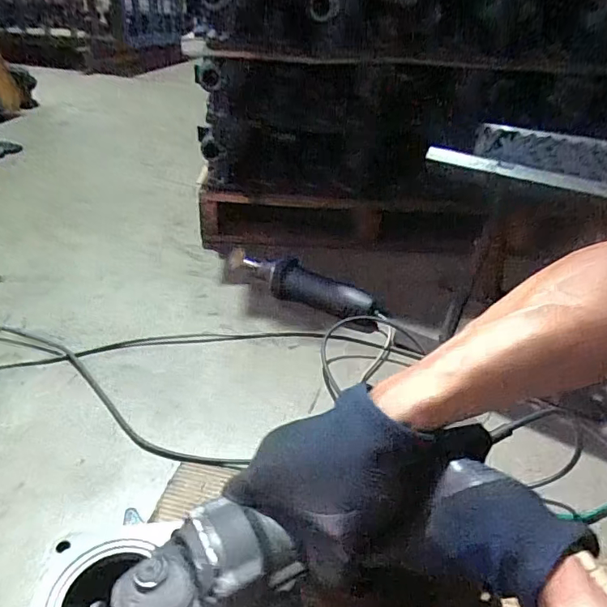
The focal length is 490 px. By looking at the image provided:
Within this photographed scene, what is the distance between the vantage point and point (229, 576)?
0.847ft

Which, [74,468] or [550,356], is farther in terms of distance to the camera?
[74,468]

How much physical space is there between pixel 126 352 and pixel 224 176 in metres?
0.46

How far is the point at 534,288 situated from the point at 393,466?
5.99 inches

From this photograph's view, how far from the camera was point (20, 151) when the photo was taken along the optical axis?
1.54m

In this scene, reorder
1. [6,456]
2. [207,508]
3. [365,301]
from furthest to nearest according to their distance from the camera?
[365,301]
[6,456]
[207,508]

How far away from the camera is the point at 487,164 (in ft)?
2.02

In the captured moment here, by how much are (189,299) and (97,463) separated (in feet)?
1.22

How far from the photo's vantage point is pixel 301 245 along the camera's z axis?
3.591 feet

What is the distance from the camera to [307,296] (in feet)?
2.85

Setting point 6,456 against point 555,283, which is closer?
point 555,283

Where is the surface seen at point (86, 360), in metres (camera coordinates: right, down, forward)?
(-0.327, 0.086, 0.739)

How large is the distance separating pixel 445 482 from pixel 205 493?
0.35 metres

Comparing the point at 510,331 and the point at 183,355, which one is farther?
the point at 183,355

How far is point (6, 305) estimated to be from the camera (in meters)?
0.85

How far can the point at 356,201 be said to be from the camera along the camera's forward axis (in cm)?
100.0

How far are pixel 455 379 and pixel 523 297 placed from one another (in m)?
0.08

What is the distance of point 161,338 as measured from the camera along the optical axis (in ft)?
2.60

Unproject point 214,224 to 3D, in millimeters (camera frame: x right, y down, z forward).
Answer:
(-192, -169, 1083)

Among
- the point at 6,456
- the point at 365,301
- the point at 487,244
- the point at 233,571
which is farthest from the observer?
the point at 365,301

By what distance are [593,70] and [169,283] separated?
2.828 feet

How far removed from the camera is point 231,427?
2.148ft

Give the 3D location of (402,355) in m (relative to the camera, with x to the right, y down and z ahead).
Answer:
(0.159, 0.084, 0.780)
